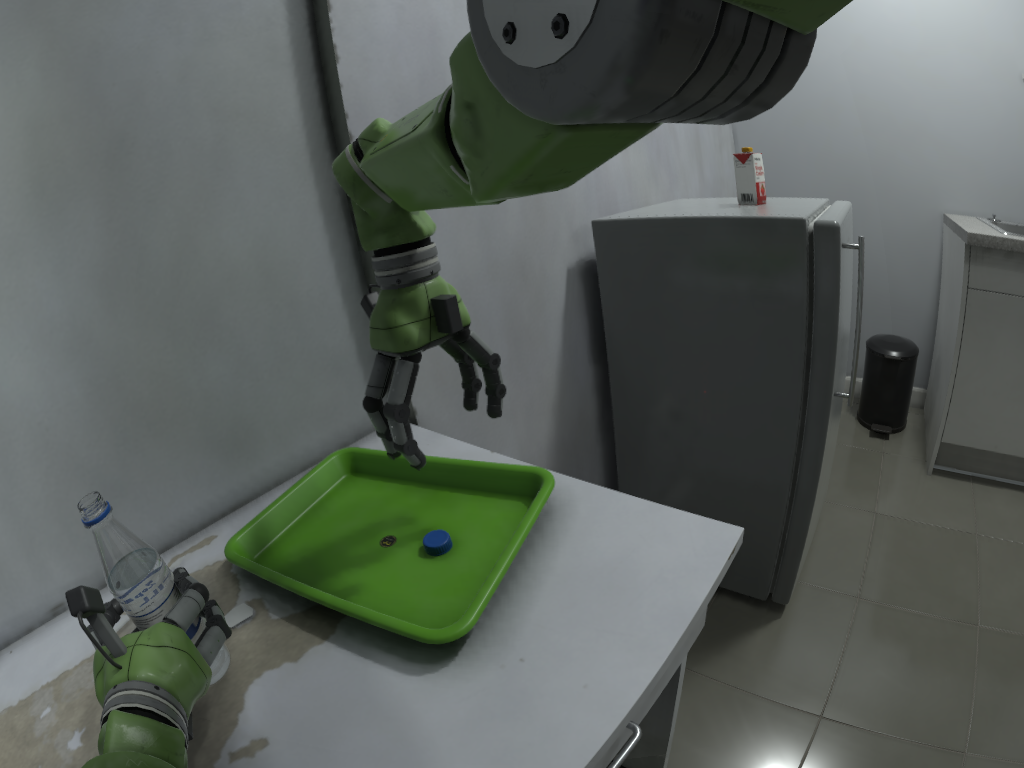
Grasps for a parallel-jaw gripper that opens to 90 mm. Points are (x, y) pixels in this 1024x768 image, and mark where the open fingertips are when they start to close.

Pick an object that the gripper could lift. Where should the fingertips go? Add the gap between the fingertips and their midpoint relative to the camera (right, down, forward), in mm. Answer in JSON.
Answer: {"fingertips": [[416, 554], [461, 539]], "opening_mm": 53, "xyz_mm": [-80, 177, 504]}

